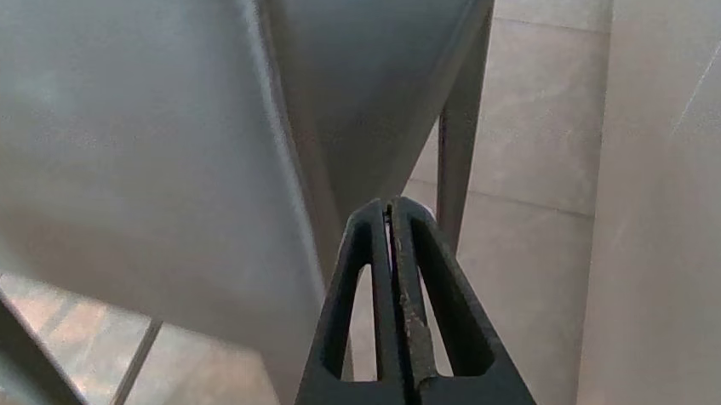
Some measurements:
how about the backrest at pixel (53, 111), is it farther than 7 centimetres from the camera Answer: Yes
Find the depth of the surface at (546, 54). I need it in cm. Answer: 128.9
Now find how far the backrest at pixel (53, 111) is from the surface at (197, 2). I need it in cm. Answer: 7.2
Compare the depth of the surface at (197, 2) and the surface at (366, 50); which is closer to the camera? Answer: surface at (197, 2)
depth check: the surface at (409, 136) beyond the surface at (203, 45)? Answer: Yes
